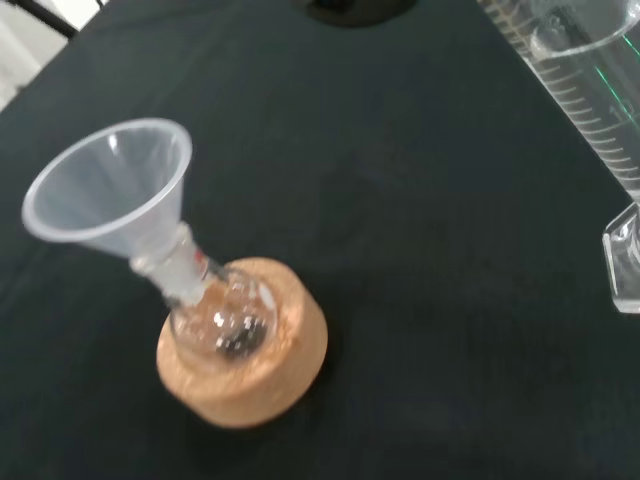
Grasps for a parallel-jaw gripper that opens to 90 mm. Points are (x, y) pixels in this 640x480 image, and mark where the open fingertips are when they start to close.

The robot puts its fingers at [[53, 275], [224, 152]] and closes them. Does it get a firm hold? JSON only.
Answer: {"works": true}

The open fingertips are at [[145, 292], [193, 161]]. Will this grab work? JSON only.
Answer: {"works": true}

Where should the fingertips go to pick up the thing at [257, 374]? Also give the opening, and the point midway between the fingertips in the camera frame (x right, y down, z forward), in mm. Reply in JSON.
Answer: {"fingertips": [[62, 302], [236, 159]], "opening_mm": 86, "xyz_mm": [-66, -5, 239]}

